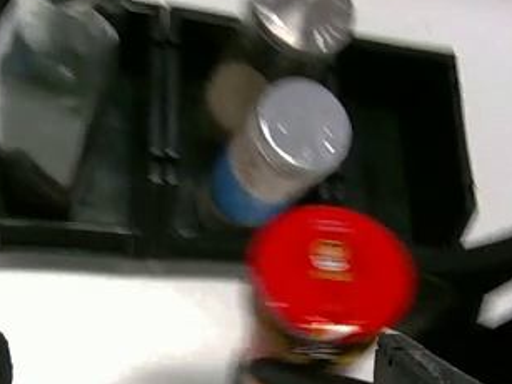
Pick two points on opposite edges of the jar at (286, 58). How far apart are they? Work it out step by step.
Physical size ≈ 6.5 cm
Edges: (233, 35), (323, 74)
Size in pixels = √((323 − 233)² + (74 − 35)²) = 98 px
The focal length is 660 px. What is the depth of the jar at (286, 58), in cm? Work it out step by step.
Depth = focal length × physical size / size in pixels = 660 × 6.5 / 98 = 43.8 cm
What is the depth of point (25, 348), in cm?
45.7
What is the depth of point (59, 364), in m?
0.46
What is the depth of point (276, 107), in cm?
38.4
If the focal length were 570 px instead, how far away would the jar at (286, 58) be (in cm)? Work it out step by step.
Depth = focal length × physical size / size in pixels = 570 × 6.5 / 98 = 37.8 cm
